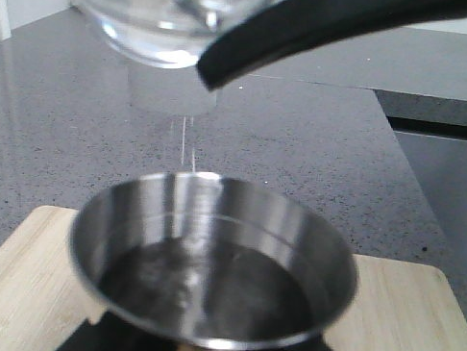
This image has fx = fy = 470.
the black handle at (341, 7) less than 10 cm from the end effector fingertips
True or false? True
